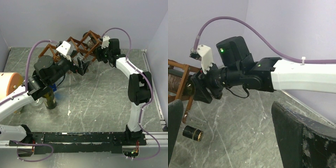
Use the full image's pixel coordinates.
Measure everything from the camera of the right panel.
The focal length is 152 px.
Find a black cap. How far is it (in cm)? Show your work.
Position in the image: (192, 133)
Edges: (183, 130), (202, 137)
Span in the image = √((202 - 183)² + (137 - 130)²) = 20 px
True span ≈ 5.4 cm
Distance from the camera = focal length × true span / span in the image = 152 × 5.4 / 20 = 41.0 cm
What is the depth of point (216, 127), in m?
0.584
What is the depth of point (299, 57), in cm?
67.6
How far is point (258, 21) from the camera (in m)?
0.751
